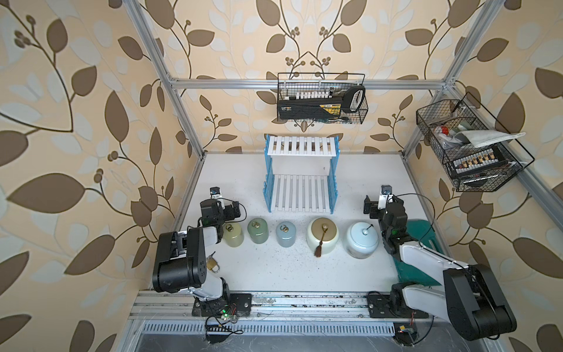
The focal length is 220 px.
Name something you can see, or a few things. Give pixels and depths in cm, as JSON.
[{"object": "black and yellow tool case", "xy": [352, 101], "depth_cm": 88.4}, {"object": "white socket bit rail", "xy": [299, 96], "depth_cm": 84.5}]
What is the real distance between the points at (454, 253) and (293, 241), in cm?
68.8
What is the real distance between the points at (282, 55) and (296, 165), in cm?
52.8
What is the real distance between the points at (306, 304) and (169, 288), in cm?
49.9
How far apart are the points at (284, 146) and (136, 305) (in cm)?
90.8
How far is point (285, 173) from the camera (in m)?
1.119
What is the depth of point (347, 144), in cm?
122.4
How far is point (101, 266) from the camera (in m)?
0.624
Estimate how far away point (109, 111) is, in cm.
64.2
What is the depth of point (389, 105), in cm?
102.8
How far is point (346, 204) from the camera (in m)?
1.001
